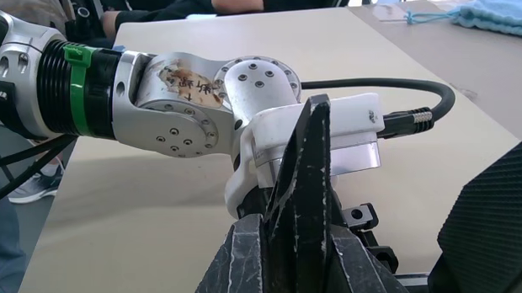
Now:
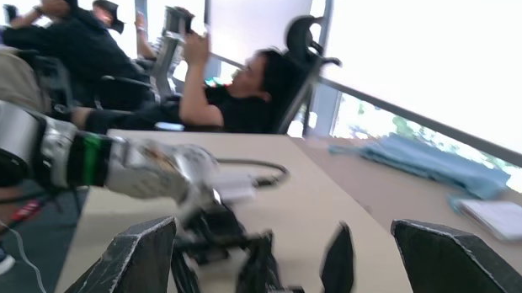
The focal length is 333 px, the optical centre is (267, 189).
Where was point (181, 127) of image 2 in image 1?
[213, 16]
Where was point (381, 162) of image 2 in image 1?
[486, 29]
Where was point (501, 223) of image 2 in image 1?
out of view
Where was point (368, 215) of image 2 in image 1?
[474, 107]
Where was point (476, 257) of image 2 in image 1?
on the gripper
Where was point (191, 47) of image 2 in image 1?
out of view
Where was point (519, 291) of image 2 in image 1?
on the gripper
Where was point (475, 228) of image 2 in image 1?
out of view
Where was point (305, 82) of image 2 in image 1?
out of view
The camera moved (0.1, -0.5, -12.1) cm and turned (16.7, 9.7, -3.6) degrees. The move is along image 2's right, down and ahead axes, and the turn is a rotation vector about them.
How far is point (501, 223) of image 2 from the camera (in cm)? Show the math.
Same point in image 1: out of view, so can't triangulate
Depth by eye ~ 50.6 cm
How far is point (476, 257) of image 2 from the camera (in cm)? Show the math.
Same point in image 1: it moves with the camera, so can't triangulate
Depth by eye ~ 7.0 cm
